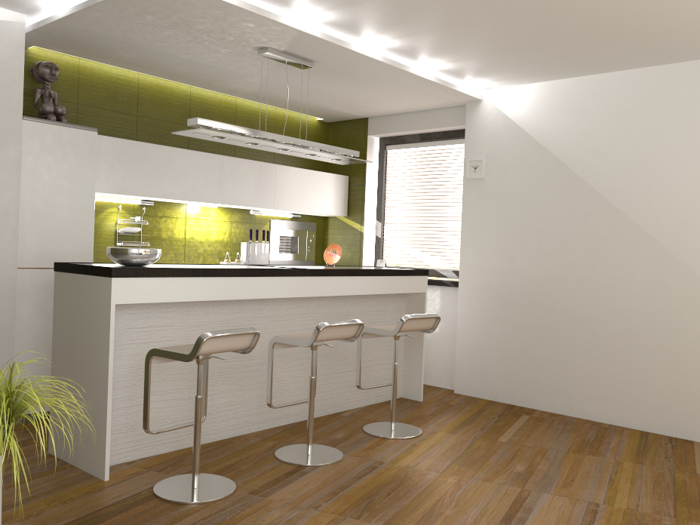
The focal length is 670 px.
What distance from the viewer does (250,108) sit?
6.52m

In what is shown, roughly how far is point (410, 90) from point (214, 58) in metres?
1.72

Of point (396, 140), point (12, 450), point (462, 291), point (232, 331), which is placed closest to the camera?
point (12, 450)

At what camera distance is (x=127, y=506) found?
10.6ft

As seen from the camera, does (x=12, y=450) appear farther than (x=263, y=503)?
No

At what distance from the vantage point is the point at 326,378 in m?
5.13

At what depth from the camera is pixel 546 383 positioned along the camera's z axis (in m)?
5.58

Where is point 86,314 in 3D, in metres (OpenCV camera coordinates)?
(-1.46, 0.29, 3.69)

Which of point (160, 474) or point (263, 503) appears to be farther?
point (160, 474)

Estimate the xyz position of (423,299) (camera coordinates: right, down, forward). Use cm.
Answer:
(63, 32, 574)

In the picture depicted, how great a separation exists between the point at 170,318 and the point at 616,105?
3.72 m

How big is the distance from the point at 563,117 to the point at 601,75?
1.38 ft

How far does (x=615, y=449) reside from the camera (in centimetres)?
453

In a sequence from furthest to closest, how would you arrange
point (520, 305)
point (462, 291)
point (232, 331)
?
point (462, 291), point (520, 305), point (232, 331)

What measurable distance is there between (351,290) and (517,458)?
1.64 m

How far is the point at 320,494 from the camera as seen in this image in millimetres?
3485

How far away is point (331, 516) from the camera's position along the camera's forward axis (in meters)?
3.21

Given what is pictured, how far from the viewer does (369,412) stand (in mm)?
5272

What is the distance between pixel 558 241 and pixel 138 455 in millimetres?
3609

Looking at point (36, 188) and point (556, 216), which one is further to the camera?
point (556, 216)

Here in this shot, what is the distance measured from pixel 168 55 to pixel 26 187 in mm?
1409

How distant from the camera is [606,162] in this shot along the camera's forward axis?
5.27m

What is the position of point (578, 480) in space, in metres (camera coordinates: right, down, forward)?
(1.32, 1.26, 3.87)
